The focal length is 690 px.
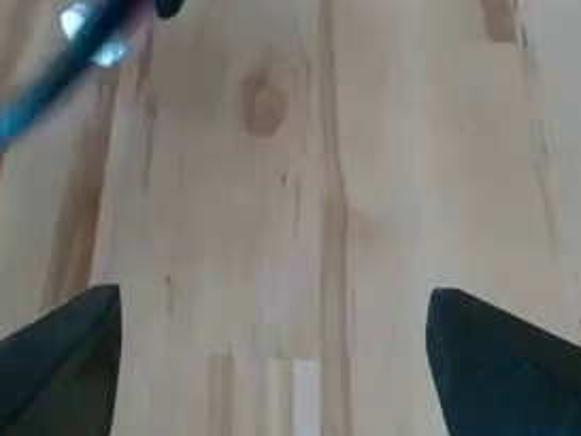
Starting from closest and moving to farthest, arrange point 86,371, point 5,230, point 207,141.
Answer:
point 86,371, point 5,230, point 207,141

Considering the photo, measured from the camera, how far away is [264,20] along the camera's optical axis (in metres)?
0.321

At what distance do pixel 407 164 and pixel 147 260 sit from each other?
0.372ft

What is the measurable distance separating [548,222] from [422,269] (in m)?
0.055

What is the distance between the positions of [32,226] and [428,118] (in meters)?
0.172

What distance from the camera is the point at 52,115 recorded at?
29.4 centimetres

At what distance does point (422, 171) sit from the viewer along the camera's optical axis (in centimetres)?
29.0

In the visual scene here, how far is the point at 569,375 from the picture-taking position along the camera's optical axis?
79mm

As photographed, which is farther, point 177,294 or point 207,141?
point 207,141

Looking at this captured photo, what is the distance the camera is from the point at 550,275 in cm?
27.3

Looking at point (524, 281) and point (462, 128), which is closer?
point (524, 281)

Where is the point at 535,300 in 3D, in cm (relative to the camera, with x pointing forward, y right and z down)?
(26.9, 9.1, 3.1)

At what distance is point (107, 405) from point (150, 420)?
0.158 metres

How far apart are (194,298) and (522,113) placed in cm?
16.0

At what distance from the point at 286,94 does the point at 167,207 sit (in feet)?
0.243

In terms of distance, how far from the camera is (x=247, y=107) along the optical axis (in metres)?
0.300

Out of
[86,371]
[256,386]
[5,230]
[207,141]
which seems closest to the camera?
[86,371]

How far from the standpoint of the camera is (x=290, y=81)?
30.7 centimetres

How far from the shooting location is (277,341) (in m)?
0.258

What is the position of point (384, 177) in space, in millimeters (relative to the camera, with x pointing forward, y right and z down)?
(288, 38, -17)

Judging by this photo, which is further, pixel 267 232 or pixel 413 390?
pixel 267 232

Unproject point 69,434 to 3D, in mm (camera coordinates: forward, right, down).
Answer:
(76, -25, 25)

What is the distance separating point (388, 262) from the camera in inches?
10.73
